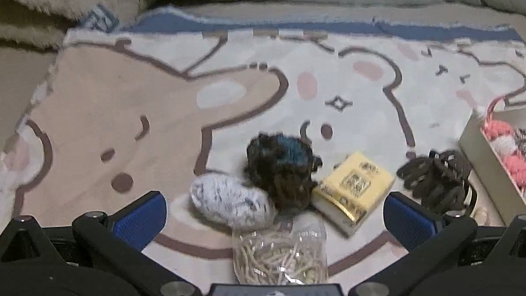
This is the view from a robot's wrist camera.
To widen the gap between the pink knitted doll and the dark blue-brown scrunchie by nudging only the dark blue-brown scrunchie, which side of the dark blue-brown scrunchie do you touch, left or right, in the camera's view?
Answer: right
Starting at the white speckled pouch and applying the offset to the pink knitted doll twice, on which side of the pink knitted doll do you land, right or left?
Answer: right
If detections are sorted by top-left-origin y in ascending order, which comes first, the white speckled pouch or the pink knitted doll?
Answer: the pink knitted doll
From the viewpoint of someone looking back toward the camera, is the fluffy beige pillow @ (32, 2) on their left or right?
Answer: right
